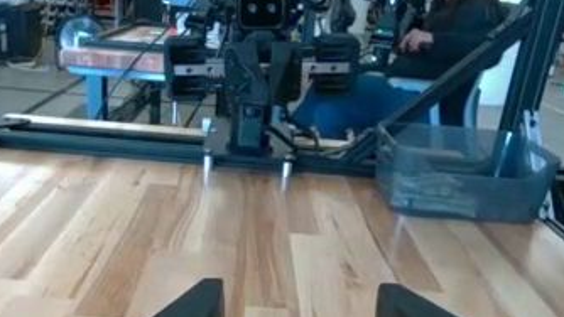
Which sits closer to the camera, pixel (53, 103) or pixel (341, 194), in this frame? Pixel (341, 194).
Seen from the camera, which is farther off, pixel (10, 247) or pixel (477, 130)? Pixel (477, 130).
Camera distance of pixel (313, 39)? Roughly 56.3 centimeters.
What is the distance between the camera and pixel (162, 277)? Roughly 45.7 centimeters.
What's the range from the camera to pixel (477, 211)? Roughly 66.4 centimeters.
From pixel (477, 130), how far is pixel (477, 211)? Roughly 16.4 centimeters.
